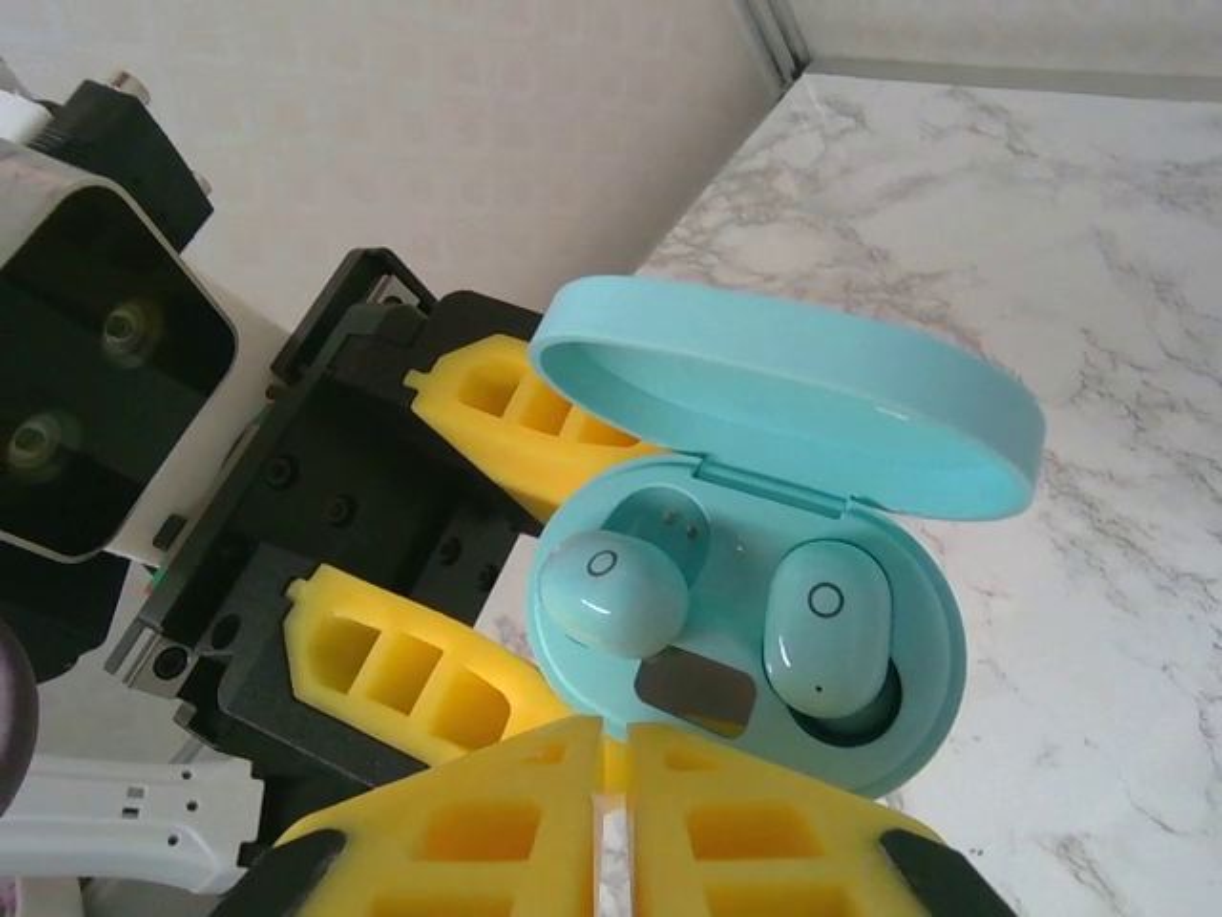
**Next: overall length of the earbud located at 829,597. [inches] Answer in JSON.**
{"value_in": 0.8}

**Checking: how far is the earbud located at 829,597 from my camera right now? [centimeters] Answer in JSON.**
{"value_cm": 8.9}

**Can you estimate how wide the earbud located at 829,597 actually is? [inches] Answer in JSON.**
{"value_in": 0.6}

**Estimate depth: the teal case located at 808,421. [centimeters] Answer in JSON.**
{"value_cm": 9.8}

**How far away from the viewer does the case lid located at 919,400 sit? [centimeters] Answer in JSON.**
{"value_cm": 6.8}

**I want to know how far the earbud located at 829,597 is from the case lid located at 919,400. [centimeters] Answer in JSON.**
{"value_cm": 3.1}

